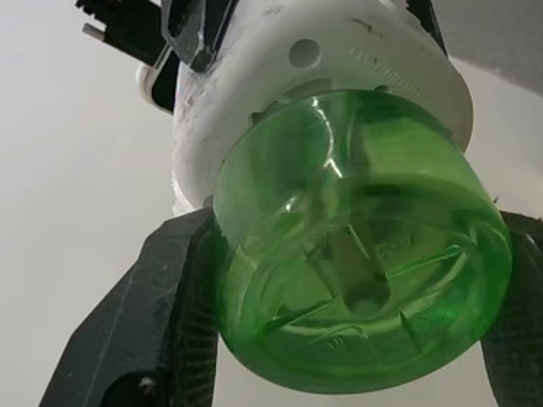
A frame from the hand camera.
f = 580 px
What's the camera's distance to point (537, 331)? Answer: roughly 7.0 centimeters
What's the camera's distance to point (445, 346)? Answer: roughly 8.3 centimeters
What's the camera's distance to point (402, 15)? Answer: roughly 10.0 centimeters
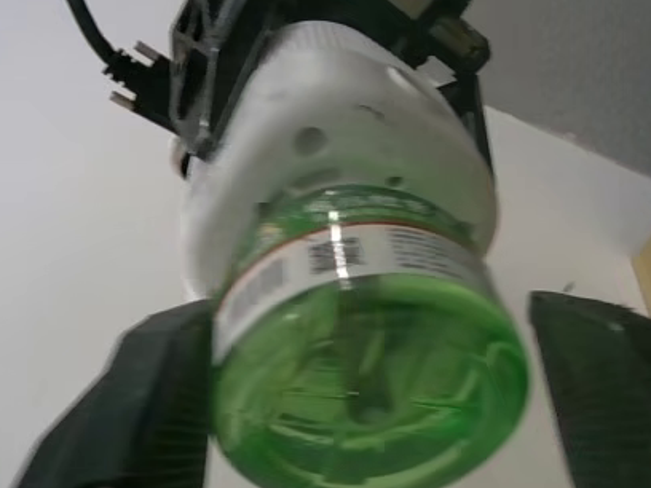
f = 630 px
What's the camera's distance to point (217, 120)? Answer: roughly 13.2 centimeters
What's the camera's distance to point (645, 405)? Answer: roughly 7.2 centimeters
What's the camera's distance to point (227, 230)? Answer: roughly 12.0 centimeters
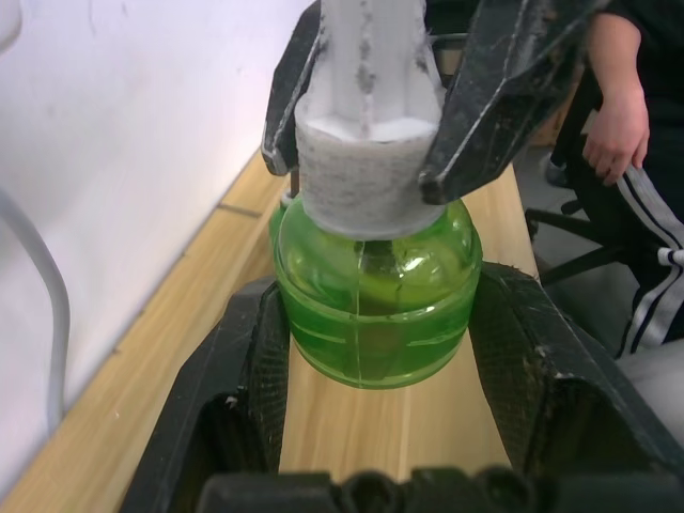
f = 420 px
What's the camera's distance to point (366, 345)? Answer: roughly 8.0 centimeters
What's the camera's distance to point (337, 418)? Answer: roughly 25.7 centimeters
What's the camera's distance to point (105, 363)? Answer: roughly 27.3 centimeters
